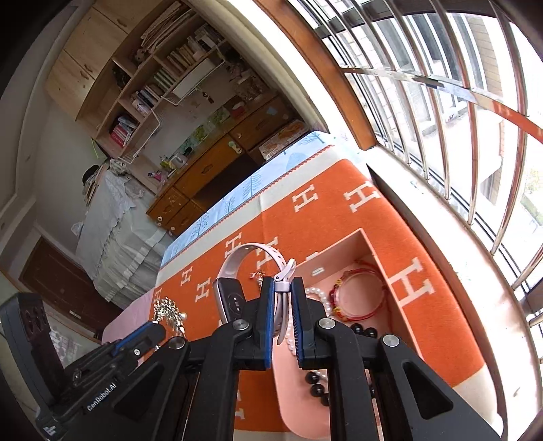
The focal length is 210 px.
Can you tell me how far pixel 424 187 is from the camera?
0.59m

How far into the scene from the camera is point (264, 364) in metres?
0.07

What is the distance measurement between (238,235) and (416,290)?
34.2 cm

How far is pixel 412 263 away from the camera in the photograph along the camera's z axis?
188 mm

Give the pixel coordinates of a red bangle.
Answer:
(360, 295)

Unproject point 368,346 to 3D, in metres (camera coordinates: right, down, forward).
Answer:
(0.034, 0.044, 0.068)

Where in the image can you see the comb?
(168, 312)

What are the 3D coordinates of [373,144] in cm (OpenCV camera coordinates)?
(44.3, -42.5, 85.5)

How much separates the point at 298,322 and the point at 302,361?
19mm

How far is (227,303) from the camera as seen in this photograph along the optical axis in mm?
136

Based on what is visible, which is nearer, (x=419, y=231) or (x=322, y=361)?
(x=322, y=361)

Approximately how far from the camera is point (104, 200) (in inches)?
48.22

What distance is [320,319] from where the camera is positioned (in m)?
0.08

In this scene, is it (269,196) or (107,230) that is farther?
(107,230)

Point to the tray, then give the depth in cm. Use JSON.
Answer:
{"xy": [360, 253], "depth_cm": 22.1}

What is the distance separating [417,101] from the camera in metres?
0.80

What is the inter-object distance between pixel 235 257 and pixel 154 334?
0.11 metres

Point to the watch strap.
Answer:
[283,271]

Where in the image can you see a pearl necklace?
[319,295]

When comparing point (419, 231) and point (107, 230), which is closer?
point (419, 231)

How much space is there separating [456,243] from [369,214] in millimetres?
422

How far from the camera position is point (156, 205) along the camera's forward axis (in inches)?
49.05
